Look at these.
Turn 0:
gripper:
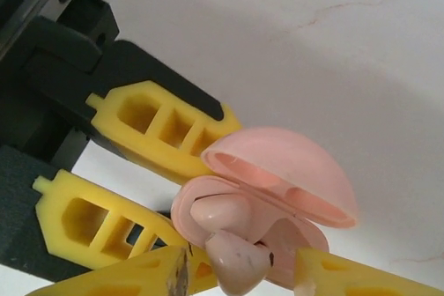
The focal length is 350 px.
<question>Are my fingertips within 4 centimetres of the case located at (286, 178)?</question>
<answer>yep</answer>
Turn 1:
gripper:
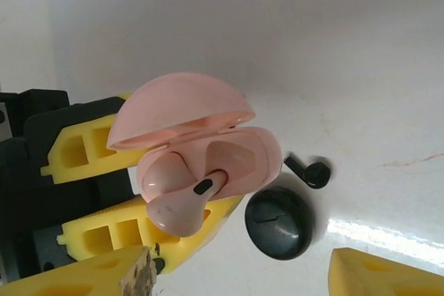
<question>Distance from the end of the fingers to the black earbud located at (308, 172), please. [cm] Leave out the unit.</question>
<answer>12.8</answer>
